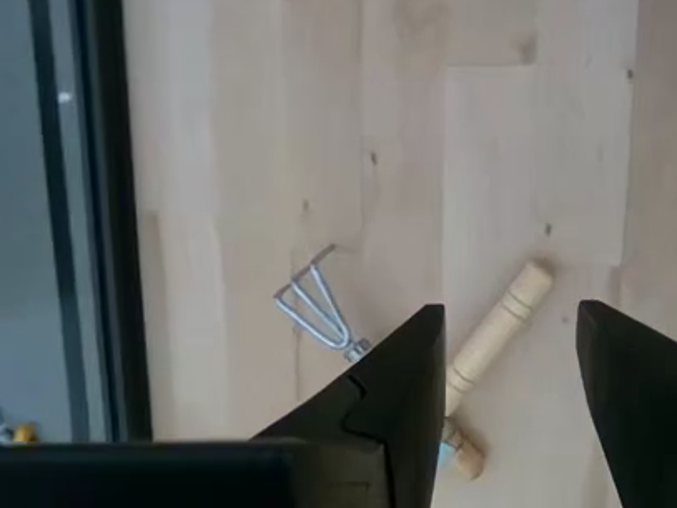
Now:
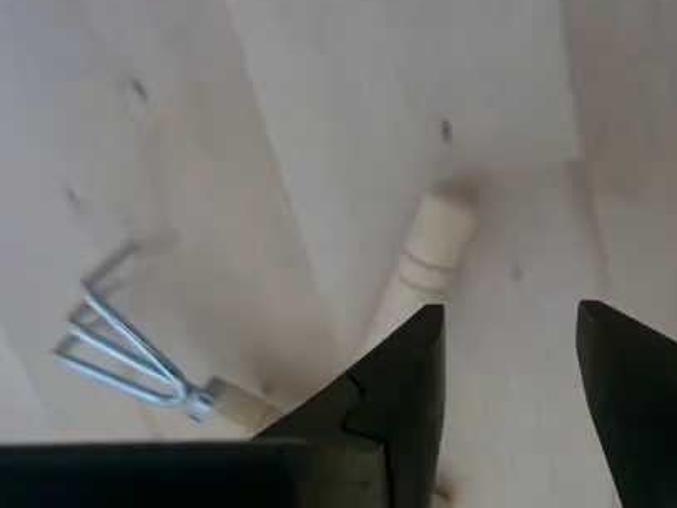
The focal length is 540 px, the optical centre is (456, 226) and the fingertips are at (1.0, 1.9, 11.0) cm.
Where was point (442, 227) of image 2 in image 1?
[533, 283]
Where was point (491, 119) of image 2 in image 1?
[575, 230]
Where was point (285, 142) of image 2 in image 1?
[453, 210]
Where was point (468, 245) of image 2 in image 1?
[545, 297]
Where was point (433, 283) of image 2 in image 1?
[522, 314]
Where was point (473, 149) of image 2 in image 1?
[560, 242]
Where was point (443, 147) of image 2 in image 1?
[544, 237]
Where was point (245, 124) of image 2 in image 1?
[431, 193]
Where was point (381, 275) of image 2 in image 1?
[490, 301]
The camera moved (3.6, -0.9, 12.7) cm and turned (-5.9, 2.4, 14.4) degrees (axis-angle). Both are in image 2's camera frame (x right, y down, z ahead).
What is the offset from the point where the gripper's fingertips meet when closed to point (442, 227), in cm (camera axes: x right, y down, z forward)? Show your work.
Same point in image 1: (533, 283)
Lens distortion: small
Without the rotation = (533, 283) rotated by (5.9, -2.4, -14.4) degrees = (515, 210)
Parallax in x = 515 - 442 = 73 px
Pixels from centre = 515 - 456 = 59 px
Depth = (focal length × move right - pixels from centre × move ahead) / parallax = (540 × 3.6 - 59 × 12.7) / 73 = (1944 - 749.3) / 73 = 1194.7 / 73 = 16.4 cm
Right of the camera = (x - centre x) × depth / focal length = (442 - 456) × 16.4 / 540 = -0.4 cm
Down from the camera = (y - centre y) × depth / focal length = (227 - 226) × 16.4 / 540 = 0.0 cm
Offset = (right, down, depth) - fingertips = (-0.4, 0.0, 16.4) - (1.0, 1.9, 11.0) = (-1.4, -1.9, 5.4) cm
Is that point where the fingertips would close? no
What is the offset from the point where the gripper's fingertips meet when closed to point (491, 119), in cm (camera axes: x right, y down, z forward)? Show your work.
Same point in image 1: (575, 230)
Lens distortion: small
Without the rotation = (575, 230) rotated by (5.9, -2.4, -14.4) degrees = (543, 148)
Parallax in x = 543 - 491 = 52 px
Pixels from centre = 543 - 456 = 87 px
Depth = (focal length × move right - pixels from centre × move ahead) / parallax = (540 × 3.6 - 87 × 12.7) / 52 = (1944 - 1104.9) / 52 = 839.1 / 52 = 16.1 cm
Right of the camera = (x - centre x) × depth / focal length = (491 - 456) × 16.1 / 540 = 1.0 cm
Down from the camera = (y - centre y) × depth / focal length = (119 - 226) × 16.1 / 540 = -3.2 cm
Offset = (right, down, depth) - fingertips = (1.0, -3.2, 16.1) - (1.0, 1.9, 11.0) = (0.0, -5.1, 5.1) cm
Is that point where the fingertips would close? no
